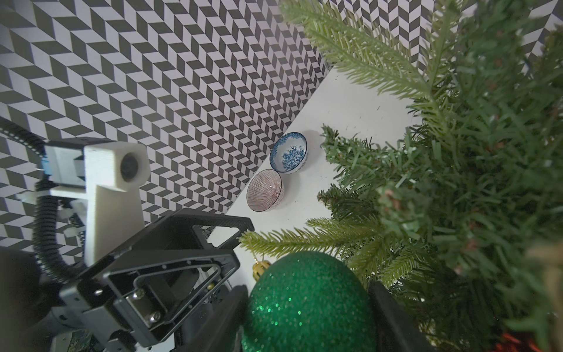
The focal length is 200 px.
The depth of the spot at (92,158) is 5.4 in.
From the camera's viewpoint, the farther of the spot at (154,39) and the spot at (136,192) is the spot at (154,39).
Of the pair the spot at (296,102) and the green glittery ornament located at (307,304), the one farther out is the spot at (296,102).
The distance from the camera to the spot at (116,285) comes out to 5.1 in.
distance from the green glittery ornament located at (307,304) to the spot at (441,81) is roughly 5.1 in
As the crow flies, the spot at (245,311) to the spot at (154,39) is 21.1 in.
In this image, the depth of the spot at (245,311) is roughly 2.9 in.
